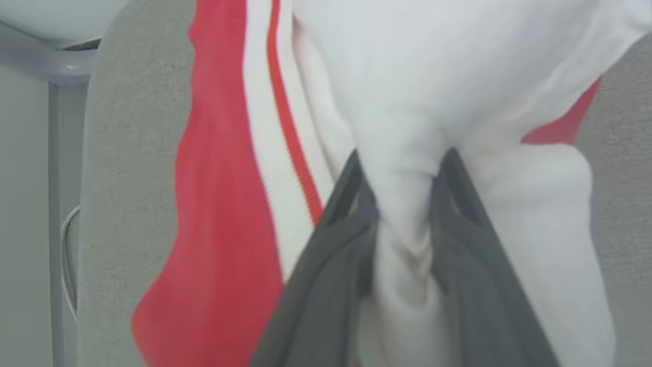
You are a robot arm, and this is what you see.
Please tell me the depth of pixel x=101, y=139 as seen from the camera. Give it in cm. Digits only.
36.4
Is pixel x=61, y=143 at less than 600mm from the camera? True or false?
False
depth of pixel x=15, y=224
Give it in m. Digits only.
0.715
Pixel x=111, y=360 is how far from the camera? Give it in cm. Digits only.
33.4
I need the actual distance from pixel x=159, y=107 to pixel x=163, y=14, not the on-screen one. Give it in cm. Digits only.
8.1
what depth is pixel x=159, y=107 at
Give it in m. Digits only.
0.343
